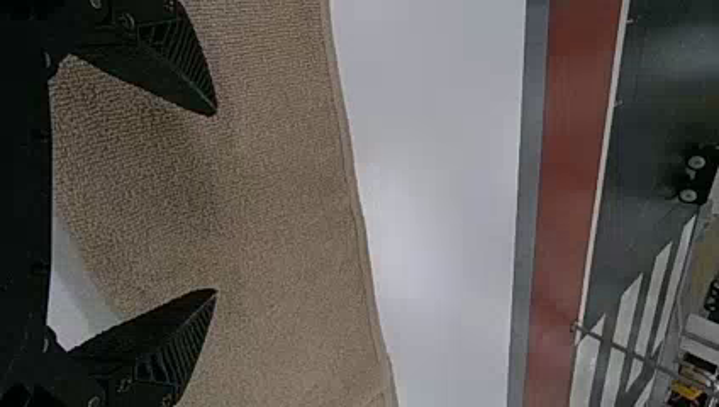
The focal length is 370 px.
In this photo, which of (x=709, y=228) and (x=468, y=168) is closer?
(x=468, y=168)

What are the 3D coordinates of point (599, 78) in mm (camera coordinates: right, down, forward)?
(1507, -775, 2288)

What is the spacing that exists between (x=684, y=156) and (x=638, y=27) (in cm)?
242.4

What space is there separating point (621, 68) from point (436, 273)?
2847 millimetres

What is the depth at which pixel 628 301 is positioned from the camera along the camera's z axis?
403.9 centimetres

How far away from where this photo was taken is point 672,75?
3.124m

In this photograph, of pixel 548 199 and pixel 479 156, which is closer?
pixel 479 156

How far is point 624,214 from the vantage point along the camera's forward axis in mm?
3264

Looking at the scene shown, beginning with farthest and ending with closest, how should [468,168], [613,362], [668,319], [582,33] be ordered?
[668,319]
[613,362]
[582,33]
[468,168]

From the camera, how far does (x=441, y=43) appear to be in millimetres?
295

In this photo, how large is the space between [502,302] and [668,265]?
233.52 inches

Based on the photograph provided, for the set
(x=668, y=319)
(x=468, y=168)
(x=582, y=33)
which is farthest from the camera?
(x=668, y=319)

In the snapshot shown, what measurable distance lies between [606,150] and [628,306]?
246.5cm

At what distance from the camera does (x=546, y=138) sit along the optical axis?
2.056 metres

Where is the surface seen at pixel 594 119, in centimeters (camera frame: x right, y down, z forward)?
(153.9, -54.2, 239.0)

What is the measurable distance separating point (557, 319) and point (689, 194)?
264.0 centimetres

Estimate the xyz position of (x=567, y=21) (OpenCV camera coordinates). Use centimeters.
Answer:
(107.9, -94.1, 189.1)

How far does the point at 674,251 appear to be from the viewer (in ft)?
15.882

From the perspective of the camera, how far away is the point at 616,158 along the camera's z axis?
2.801 metres

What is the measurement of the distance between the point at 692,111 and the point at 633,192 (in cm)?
144.9

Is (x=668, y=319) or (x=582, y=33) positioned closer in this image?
(x=582, y=33)

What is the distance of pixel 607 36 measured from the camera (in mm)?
2220

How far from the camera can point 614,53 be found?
7.651 feet
